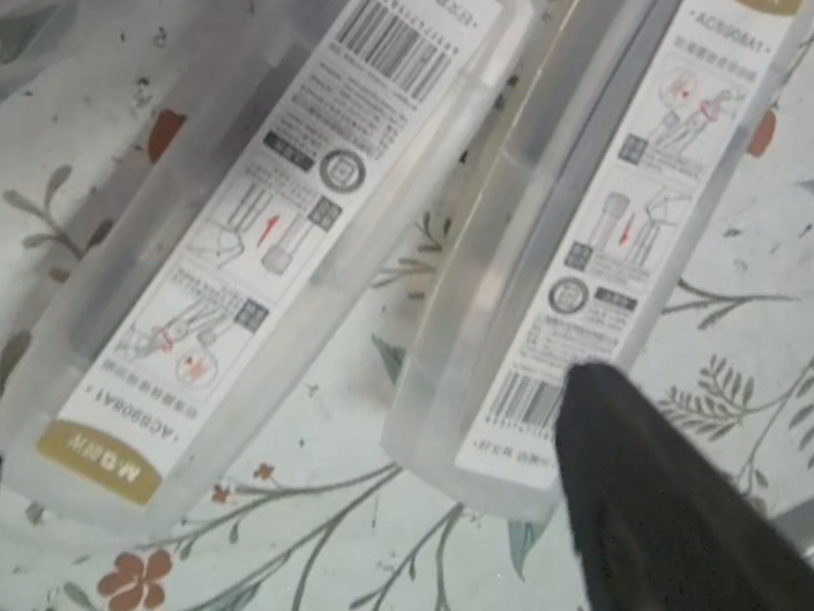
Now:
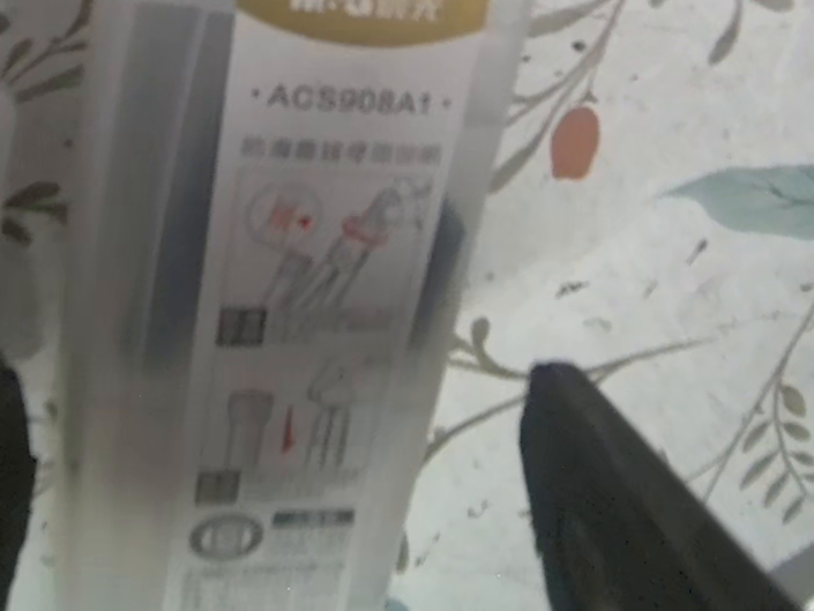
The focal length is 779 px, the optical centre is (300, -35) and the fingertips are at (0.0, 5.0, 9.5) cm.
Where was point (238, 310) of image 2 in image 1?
[635, 138]
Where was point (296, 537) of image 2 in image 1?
[602, 310]
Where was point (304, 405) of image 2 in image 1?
[641, 214]
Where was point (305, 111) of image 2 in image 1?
[709, 31]
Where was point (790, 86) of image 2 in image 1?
out of view
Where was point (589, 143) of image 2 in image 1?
[768, 135]
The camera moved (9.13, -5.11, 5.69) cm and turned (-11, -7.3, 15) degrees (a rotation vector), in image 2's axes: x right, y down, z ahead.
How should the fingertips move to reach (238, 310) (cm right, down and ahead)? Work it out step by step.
In image 1: (635, 138)
Lens distortion: small
Without the rotation = (635, 138) rotated by (11, 7.3, -15) degrees = (770, -117)
Parallax in x = 770 - 238 = 532 px
Pixels from centre = 770 - 300 = 470 px
Depth = (focal length · move right - pixels from centre · move ahead) / parallax = (779 · 9.13 - 470 · 5.69) / 532 = (7112.27 - 2674.3) / 532 = 4437.97 / 532 = 8.3 cm
Right of the camera ≈ -0.7 cm
Down from the camera ≈ 3.5 cm
From the fingertips = (right, down, depth) - fingertips = (-0.7, 3.5, 8.3) - (0.0, 5.0, 9.5) = (-0.7, -1.5, -1.2) cm
Would closing now pinch that exact spot? no
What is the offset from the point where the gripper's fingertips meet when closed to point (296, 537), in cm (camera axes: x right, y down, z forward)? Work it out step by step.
In image 1: (602, 310)
Lens distortion: small
Without the rotation = (602, 310) rotated by (11, 7.3, -15) degrees = (764, 60)
Parallax in y = 60 - 537 = -477 px
Pixels from centre = 60 - (-35) = 95 px
Depth = (focal length · move down - pixels from centre · move ahead) / parallax = (779 · (-5.11) - 95 · 5.69) / (-477) = (-3980.69 - 540.55) / (-477) = -4521.24 / (-477) = 9.5 cm
Right of the camera ≈ 0.0 cm
Down from the camera ≈ 6.5 cm
From the fingertips = (right, down, depth) - fingertips = (0.0, 6.5, 9.5) - (0.0, 5.0, 9.5) = (0.0, 1.5, 0.0) cm
Would closing now pinch that exact spot? maybe
